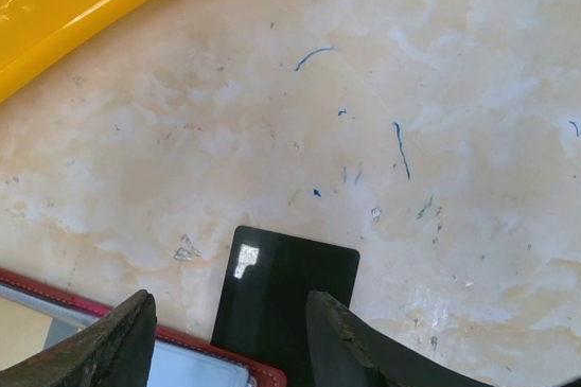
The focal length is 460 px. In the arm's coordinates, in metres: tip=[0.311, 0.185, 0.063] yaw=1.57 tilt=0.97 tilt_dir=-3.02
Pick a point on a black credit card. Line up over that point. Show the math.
Black credit card: pixel (284, 297)
Spot straight below the gripper: (253, 294)
Offset right in the image ≈ 0.013 m
Offset up in the image ≈ -0.001 m
Image right, in the arm's axes = (cos(yaw), sin(yaw)) = (cos(1.57), sin(1.57)) = (0.001, 1.000)
Image up, in the arm's axes = (-sin(yaw), cos(yaw)) = (-1.000, 0.001)
Move = offset right × image right + offset up × image up = 0.013 × (0.001, 1.000) + (-0.001) × (-1.000, 0.001) = (0.001, 0.013) m
Target = tip + move = (0.311, 0.185) + (0.001, 0.013) = (0.312, 0.198) m
Distance to move = √(0.001² + 0.013²) = 0.013 m
Lined up to begin with (within 0.02 m)? 0.013 < 0.02, so yes
